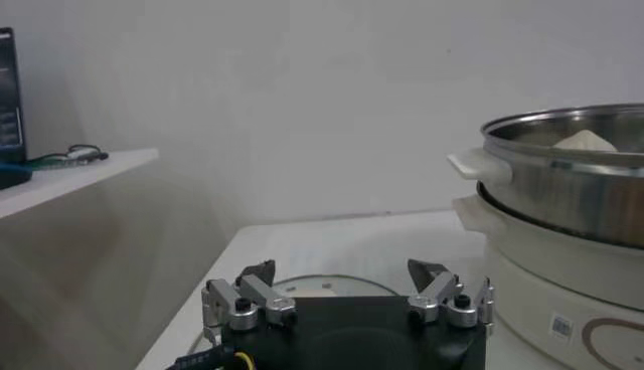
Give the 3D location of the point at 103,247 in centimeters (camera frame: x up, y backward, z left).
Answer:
(-15.0, -82.3, 55.8)

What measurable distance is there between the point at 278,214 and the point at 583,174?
0.594 metres

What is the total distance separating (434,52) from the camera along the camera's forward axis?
625 mm

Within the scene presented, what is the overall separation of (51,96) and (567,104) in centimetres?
106.8

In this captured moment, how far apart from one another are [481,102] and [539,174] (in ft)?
1.357

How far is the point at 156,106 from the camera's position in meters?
0.701

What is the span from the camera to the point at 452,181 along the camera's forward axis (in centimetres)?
70.0

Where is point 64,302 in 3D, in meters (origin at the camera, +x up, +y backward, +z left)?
(-0.308, -0.885, 0.705)

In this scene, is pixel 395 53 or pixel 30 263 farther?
pixel 30 263

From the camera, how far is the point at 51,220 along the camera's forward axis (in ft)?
2.656

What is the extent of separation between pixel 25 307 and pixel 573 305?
1.227 m

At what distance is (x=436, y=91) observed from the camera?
0.647 metres

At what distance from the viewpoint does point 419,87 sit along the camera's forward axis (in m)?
0.648

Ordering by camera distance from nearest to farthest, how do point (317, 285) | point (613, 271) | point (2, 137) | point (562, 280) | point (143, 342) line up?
point (613, 271)
point (562, 280)
point (317, 285)
point (2, 137)
point (143, 342)

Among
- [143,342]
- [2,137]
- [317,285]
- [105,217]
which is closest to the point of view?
[317,285]

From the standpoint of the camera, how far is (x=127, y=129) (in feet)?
2.368

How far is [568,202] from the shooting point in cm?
26.8

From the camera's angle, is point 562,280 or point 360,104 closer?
point 562,280

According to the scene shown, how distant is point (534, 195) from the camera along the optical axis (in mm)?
294

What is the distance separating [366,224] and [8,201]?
1.804 feet

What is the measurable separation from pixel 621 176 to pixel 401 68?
465mm

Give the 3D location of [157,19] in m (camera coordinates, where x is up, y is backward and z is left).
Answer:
(0.332, -0.646, 0.331)

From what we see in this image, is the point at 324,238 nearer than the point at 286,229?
Yes
